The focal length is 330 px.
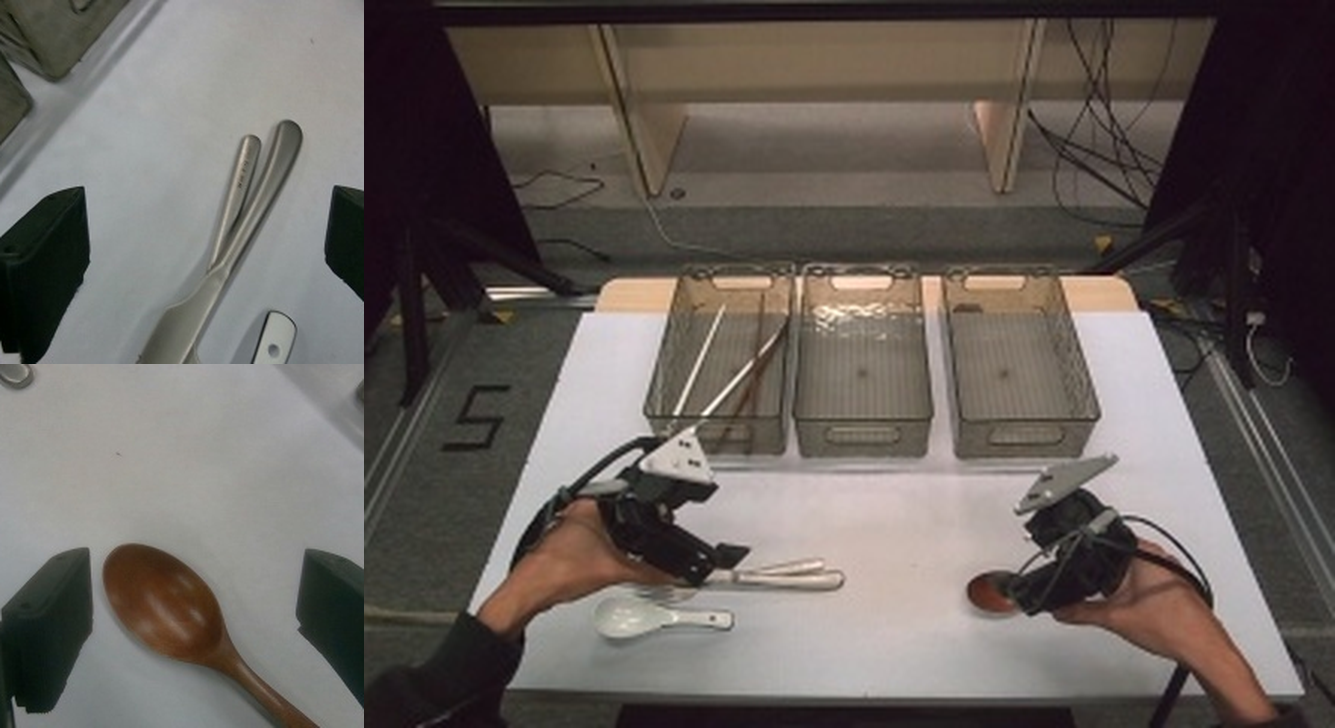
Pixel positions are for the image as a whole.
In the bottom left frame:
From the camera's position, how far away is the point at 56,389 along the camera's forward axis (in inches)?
7.75

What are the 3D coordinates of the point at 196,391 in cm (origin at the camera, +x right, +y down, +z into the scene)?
(0.8, -9.3, 19.9)

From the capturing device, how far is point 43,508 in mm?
178

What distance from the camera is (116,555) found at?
0.15m

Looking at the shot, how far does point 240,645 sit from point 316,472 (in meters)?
0.10

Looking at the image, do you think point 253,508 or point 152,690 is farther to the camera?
point 253,508

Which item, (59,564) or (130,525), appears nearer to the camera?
(59,564)

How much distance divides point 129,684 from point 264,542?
0.10 meters

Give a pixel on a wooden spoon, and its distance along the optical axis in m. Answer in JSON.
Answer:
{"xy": [170, 607], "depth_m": 0.149}

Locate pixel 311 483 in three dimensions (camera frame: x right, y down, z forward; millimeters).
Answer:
(72, -35, 187)

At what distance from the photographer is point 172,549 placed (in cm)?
17.5

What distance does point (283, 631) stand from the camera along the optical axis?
0.549 ft

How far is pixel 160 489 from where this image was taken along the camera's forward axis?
0.18 m

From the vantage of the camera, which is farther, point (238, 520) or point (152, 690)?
point (238, 520)

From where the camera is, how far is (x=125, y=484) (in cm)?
18.3

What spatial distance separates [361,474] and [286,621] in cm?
9.5

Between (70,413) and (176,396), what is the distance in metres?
0.06

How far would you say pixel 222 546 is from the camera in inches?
6.95
